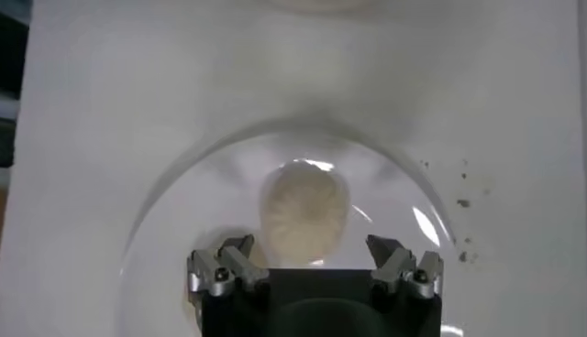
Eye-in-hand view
Seen from the camera, pixel (x=261, y=182) lies at a depth of 29 centimeters.
The distance from the camera to pixel (x=16, y=201) is 27 centimeters.
Pixel (x=249, y=221) is at a depth of 28 centimeters.
